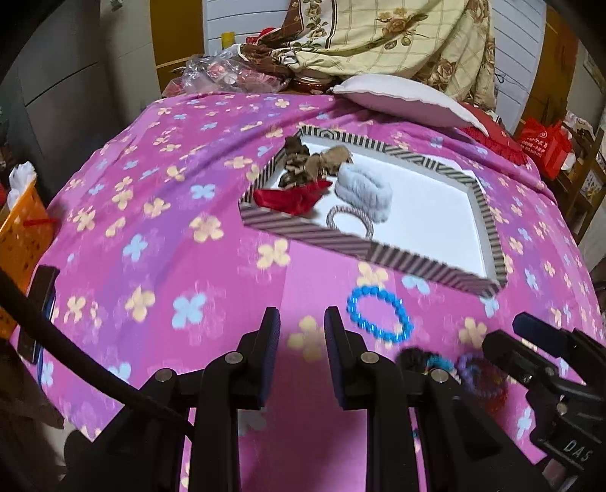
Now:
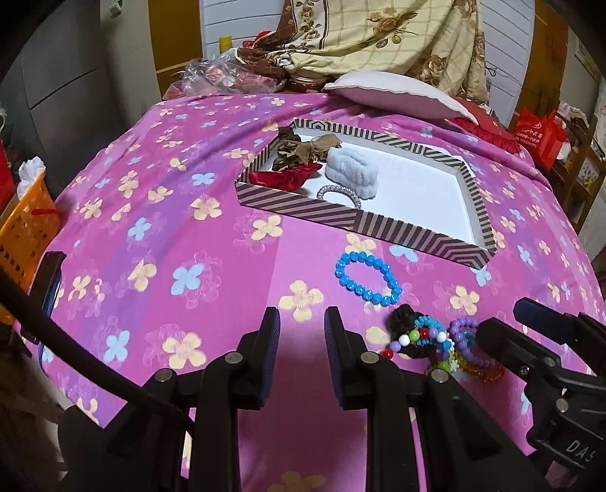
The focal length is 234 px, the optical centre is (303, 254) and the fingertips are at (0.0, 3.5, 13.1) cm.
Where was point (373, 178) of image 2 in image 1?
[388, 201]
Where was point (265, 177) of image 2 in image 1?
[272, 196]
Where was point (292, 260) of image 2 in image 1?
[301, 293]
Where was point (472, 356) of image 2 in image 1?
[476, 390]
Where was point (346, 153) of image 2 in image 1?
[359, 170]
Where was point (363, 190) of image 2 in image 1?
[376, 213]
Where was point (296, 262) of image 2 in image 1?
[305, 296]
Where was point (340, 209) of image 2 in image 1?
[353, 239]
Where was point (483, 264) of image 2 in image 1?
[493, 294]
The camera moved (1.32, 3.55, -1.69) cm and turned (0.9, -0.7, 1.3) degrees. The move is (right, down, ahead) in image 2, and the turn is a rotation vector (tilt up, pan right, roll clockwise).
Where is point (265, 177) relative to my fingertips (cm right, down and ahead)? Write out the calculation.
In image 1: (272, 196)
Lens distortion: too large to triangulate
Depth by eye: about 28.1 cm
Right of the camera: about -4.8 cm
Down from the camera: about -9.7 cm
From the fingertips = (right, down, depth) - fingertips = (-4.8, -9.7, 28.1) - (0.0, 3.5, 13.1) = (-4.8, -13.2, 15.0) cm
Between the fingers? no
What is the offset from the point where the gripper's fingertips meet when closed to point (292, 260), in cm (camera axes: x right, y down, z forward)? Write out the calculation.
In image 1: (301, 293)
Lens distortion: small
Corrected for the turn = (301, 293) rotated by (-0.9, 0.7, -1.3) degrees = (305, 297)
Parallax in y = 297 - 260 = 37 px
Pixels from centre = 297 - 254 = 43 px
Depth = (focal length * move down - pixels from centre * move ahead) / parallax = (234 * 3.55 - 43 * (-1.69)) / 37 = (830.7 - (-72.67)) / 37 = 903.37 / 37 = 24.4 cm
Right of the camera = (x - centre x) * depth / focal length = (292 - 303) * 24.4 / 234 = -1.1 cm
Down from the camera = (y - centre y) * depth / focal length = (260 - 254) * 24.4 / 234 = 0.6 cm
From the fingertips = (right, down, depth) - fingertips = (-1.1, 0.6, 24.4) - (0.0, 3.5, 13.1) = (-1.1, -2.9, 11.3) cm
Between the fingers? no
